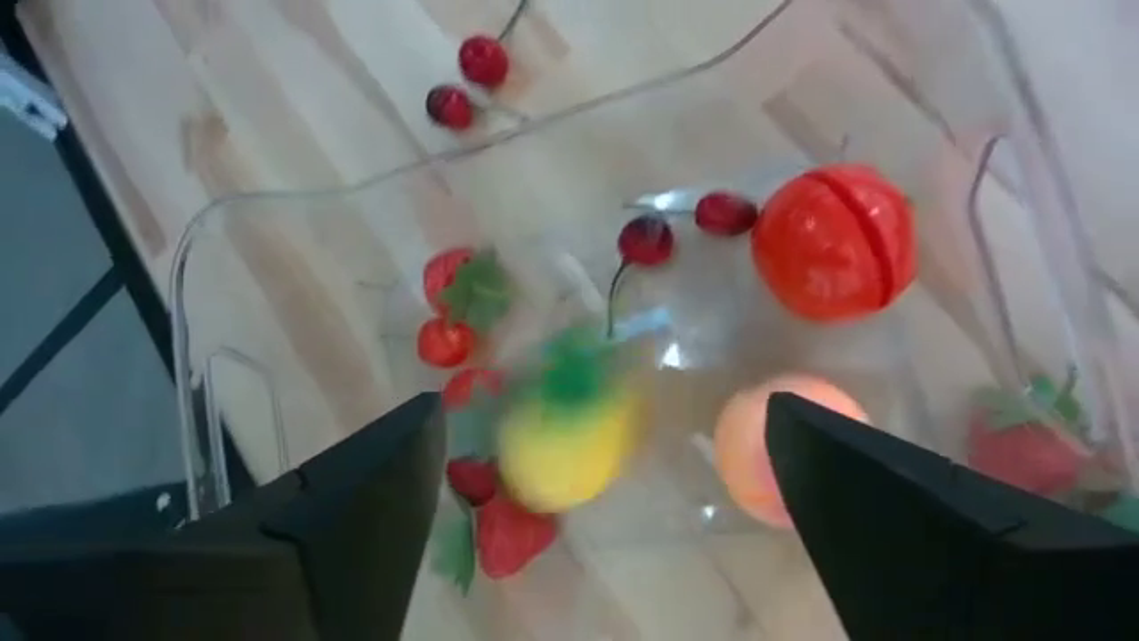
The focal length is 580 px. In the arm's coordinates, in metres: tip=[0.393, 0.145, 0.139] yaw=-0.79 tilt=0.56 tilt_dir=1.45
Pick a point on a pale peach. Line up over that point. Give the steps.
Pale peach: at (748, 446)
Going straight down, the gripper lands at: (717, 384)
Offset right in the picture ≈ 0.015 m
Offset up in the picture ≈ -0.019 m
Picture right, in the arm's axes = (cos(yaw), sin(yaw)) = (cos(-0.79), sin(-0.79)) = (0.704, -0.710)
Picture up, in the arm's axes = (-sin(yaw), cos(yaw)) = (0.710, 0.704)
Move = offset right × picture right + offset up × picture up = 0.015 × (0.704, -0.710) + (-0.019) × (0.710, 0.704) = (-0.003, -0.024) m
Goal = tip + move = (0.393, 0.145) + (-0.003, -0.024) = (0.390, 0.121) m
Distance to move = √((-0.003)² + (-0.024)²) = 0.024 m
Lined up to begin with (within 0.02 m)? 0.024 ≥ 0.02, so no
